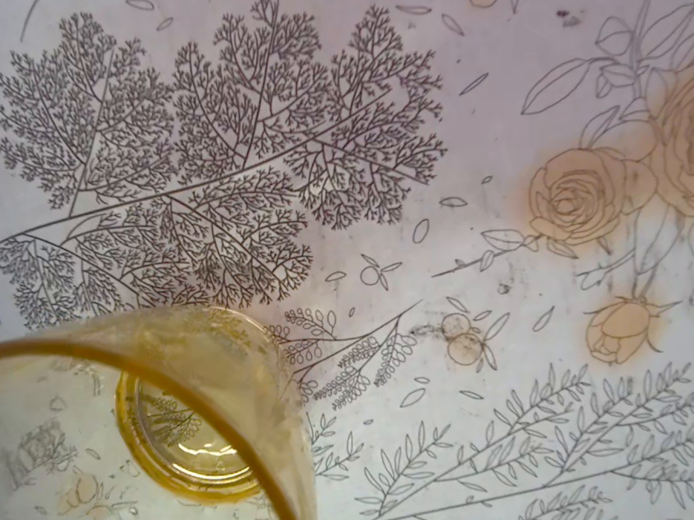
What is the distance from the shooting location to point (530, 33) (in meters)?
0.156

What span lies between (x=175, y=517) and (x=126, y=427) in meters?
0.034

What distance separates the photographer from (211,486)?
0.162 m

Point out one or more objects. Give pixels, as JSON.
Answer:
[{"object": "amber tumbler", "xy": [76, 517]}]

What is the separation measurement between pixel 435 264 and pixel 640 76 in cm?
7.3

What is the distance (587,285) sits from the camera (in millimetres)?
162

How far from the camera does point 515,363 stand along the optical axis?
0.164 meters

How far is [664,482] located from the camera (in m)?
0.167

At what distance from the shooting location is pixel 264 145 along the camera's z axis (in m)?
0.158

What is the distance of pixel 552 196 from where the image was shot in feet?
0.524

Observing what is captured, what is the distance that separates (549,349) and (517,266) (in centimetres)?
2.6

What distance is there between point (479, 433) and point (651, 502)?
56 mm

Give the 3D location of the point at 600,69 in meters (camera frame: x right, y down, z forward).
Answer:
(0.070, -0.050, 0.157)

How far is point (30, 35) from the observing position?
15.5 centimetres

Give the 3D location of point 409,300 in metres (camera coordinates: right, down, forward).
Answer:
(0.018, 0.013, 0.162)
